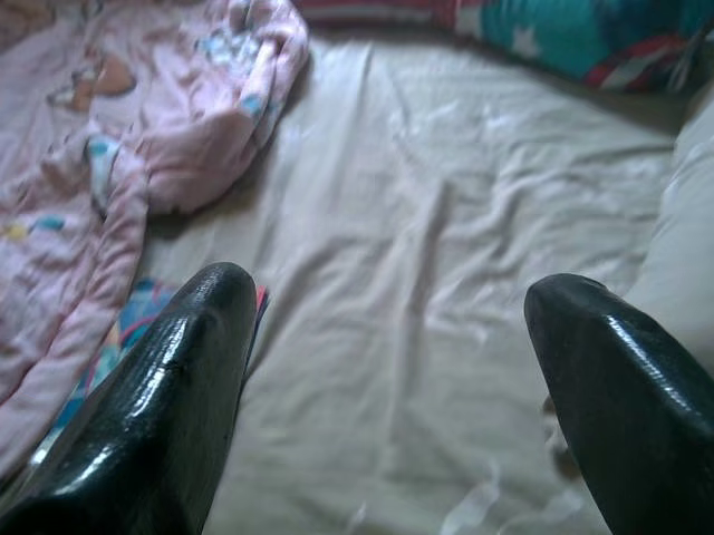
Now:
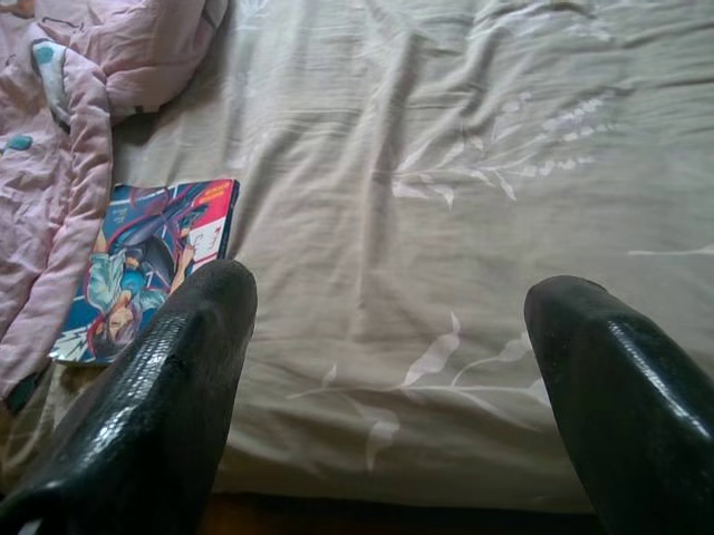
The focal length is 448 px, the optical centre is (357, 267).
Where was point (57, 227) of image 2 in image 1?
[68, 313]
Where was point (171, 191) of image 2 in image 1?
hidden
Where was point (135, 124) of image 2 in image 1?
[168, 221]
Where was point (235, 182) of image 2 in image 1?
[266, 290]
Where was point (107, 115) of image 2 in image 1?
[145, 209]
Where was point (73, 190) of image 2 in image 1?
[94, 276]
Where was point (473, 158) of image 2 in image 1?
[502, 301]
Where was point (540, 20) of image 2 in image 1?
[556, 187]
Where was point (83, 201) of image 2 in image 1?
[102, 288]
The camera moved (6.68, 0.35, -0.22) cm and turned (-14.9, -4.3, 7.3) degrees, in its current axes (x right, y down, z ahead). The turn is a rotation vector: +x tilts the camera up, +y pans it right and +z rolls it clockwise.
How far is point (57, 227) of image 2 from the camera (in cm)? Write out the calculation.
Match in image 1: (68, 313)
Lens distortion: small
With the camera's turn undone = (68, 313) rotated by (14.9, 4.3, -7.3) degrees = (115, 229)
Shift in x = 115 - 57 = 58 px
Pixels from centre = 115 - 357 = -242 px
Depth = (focal length * move right - pixels from centre * move ahead) / shift = (448 * 6.68 - (-242) * (-0.22)) / 58 = (2992.64 - 53.24) / 58 = 2939.4 / 58 = 50.7 cm
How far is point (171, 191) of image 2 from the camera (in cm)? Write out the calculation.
Match in image 1: hidden, so can't triangulate
Estimated depth: about 50.9 cm
